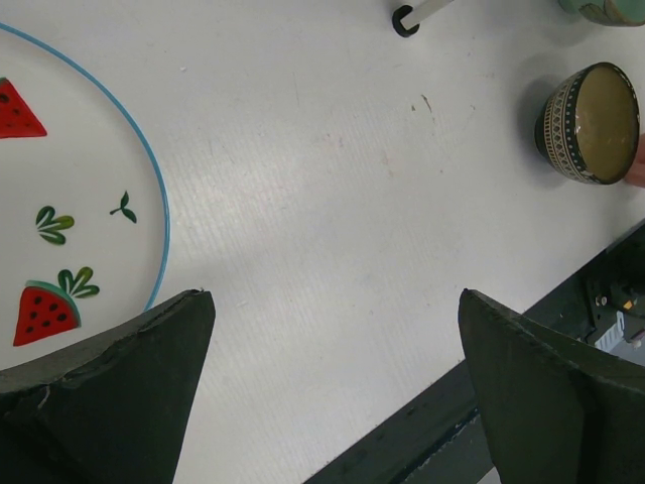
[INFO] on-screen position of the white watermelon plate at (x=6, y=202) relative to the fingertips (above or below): above
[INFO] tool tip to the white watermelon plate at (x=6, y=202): 19.6 cm
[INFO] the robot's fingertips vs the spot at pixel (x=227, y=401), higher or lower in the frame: higher
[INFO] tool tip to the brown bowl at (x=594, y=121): 38.9 cm
